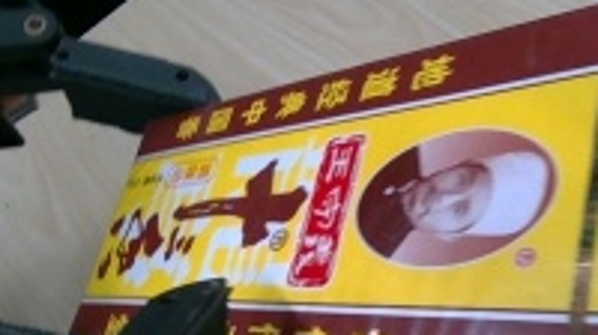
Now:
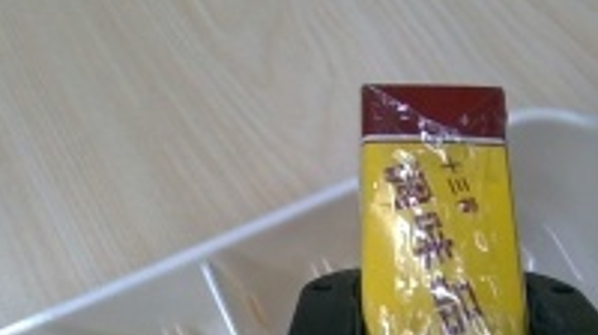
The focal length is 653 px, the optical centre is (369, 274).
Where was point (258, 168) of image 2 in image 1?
out of view
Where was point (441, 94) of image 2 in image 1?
moved
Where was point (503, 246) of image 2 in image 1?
moved
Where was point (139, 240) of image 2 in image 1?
out of view
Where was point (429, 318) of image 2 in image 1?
moved
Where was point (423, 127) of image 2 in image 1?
moved
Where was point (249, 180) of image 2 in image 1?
out of view
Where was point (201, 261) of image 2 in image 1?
out of view
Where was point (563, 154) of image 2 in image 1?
out of view
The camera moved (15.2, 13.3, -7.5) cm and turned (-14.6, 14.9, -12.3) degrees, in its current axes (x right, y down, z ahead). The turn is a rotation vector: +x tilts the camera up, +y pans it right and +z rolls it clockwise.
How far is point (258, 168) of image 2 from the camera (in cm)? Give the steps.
Same point in image 1: out of view, so can't triangulate
Depth ≈ 23.9 cm
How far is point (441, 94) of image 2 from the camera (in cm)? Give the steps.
Same point in image 1: it moved, so can't triangulate
Depth ≈ 10.3 cm
